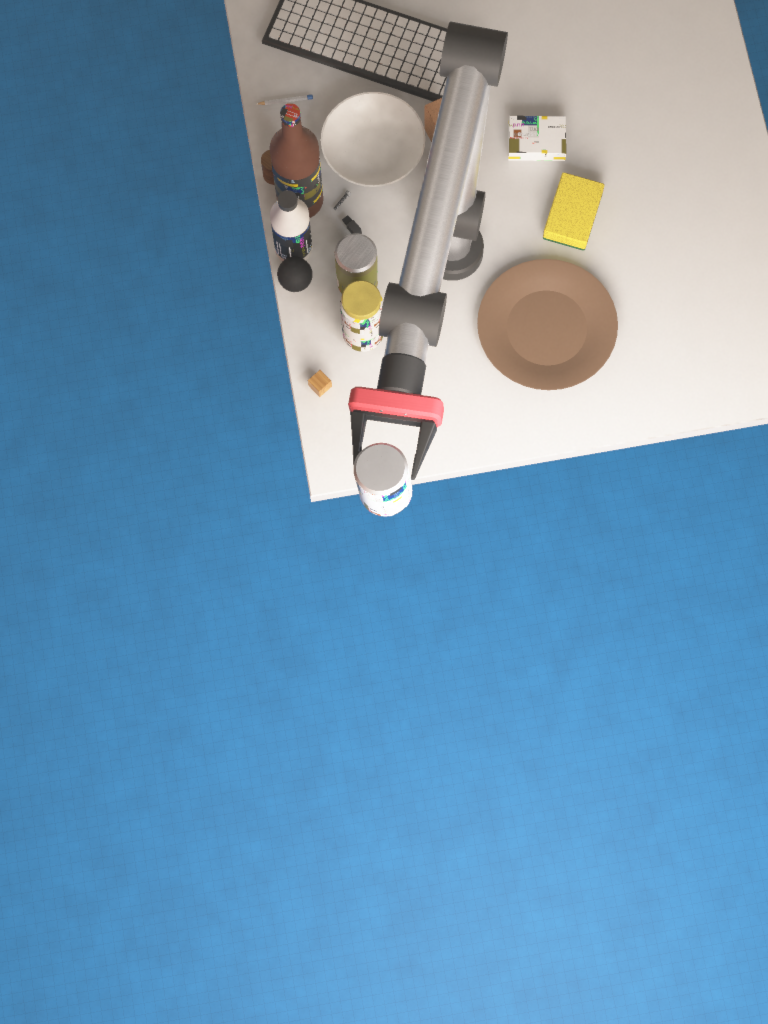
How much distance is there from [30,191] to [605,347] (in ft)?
4.999

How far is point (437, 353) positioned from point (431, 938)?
117.6 centimetres

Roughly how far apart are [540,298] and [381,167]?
34.4 centimetres

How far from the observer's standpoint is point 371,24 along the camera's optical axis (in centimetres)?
338.4

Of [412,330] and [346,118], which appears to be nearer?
[412,330]

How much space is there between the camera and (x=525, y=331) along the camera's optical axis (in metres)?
3.242

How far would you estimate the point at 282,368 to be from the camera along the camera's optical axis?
4.096 meters

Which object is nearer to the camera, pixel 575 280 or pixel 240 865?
pixel 575 280

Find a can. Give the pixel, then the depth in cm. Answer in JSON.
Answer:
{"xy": [383, 479], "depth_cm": 272.7}

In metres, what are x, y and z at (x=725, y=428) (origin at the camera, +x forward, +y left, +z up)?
(3.213, -0.540, 0.132)

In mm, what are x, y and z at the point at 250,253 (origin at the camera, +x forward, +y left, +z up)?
(4167, 274, 530)

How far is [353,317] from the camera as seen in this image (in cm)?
310.6

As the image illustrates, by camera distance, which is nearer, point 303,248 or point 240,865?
point 303,248

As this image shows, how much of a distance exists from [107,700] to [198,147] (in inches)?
46.39

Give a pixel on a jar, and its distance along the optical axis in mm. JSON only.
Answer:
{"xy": [361, 315], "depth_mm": 3097}

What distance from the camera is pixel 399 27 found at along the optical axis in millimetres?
3382

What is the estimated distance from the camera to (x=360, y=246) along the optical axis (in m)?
3.158

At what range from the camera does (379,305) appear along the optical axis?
310.3 centimetres

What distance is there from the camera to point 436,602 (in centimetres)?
395.7
